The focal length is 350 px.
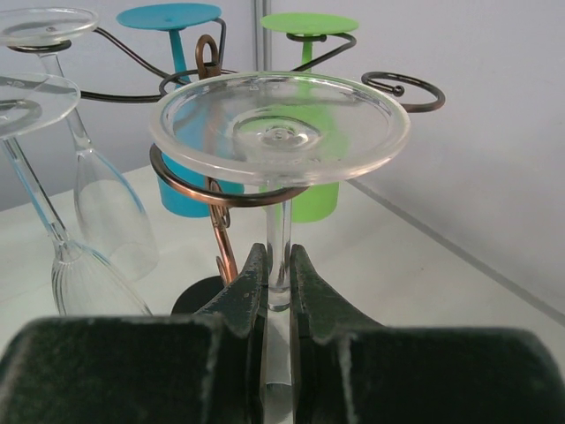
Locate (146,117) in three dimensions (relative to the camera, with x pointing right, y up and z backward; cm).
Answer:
(-29.8, 20.1, -73.4)

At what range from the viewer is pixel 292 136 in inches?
4.72

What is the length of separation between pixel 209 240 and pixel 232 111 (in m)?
0.447

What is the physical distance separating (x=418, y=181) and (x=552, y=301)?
0.842 feet

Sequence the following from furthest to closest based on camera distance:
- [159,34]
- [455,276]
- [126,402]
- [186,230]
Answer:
[159,34]
[186,230]
[455,276]
[126,402]

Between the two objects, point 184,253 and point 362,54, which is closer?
point 184,253

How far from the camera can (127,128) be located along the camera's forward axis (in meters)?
0.722

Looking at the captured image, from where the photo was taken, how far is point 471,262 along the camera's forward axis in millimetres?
544

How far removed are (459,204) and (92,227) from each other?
0.508 m

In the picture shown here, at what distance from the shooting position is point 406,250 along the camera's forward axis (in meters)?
0.550

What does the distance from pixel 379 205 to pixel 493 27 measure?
31.8cm

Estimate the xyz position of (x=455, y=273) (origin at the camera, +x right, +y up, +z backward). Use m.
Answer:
(0.256, -0.092, -0.514)

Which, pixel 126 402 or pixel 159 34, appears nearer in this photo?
pixel 126 402

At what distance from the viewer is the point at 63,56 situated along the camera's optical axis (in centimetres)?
59.4

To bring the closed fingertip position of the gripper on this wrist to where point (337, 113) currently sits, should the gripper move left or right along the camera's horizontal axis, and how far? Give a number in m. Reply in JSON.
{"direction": "right", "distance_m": 0.022}

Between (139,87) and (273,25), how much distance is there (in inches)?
21.09

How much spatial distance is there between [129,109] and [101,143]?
91 mm

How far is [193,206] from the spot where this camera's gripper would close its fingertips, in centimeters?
20.0

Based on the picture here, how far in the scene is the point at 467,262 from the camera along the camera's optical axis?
54.1 centimetres

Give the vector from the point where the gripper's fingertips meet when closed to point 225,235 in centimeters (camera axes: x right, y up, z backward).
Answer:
(-4.9, -0.3, -14.4)

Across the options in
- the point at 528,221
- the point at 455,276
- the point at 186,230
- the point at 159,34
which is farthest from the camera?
the point at 159,34

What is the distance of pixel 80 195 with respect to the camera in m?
0.264

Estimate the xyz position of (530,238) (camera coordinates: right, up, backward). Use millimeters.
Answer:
(338, -36, -472)

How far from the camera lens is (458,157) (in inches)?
20.27

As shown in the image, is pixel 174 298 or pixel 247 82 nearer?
pixel 247 82

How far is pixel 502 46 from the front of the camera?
1.354 feet

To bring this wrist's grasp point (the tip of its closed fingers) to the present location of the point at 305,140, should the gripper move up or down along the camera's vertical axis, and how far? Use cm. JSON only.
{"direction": "up", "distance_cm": 4.1}
